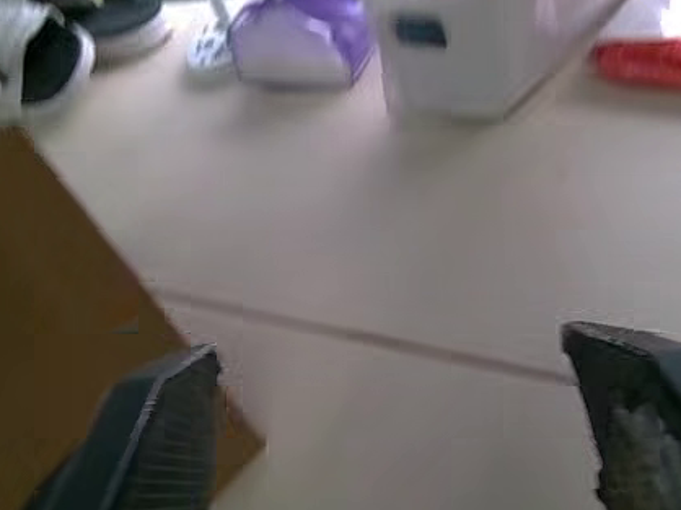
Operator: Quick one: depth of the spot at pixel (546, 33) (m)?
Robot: 0.369 meters
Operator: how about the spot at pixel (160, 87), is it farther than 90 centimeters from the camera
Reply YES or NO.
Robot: NO
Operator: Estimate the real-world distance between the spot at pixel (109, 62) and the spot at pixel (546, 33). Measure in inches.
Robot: 16.6 inches
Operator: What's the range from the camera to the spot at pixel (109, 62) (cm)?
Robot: 62.0 centimeters
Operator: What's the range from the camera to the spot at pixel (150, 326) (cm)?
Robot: 19.9 centimeters
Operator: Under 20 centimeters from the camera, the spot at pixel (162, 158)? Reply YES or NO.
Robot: NO
